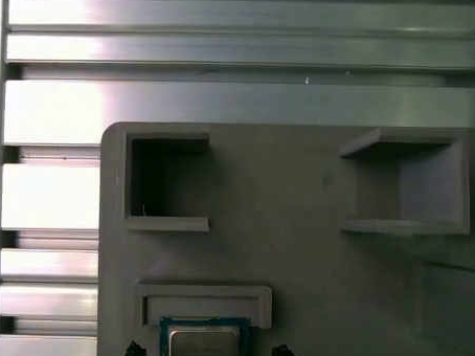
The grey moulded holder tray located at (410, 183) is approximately 4.7 centimetres in width.
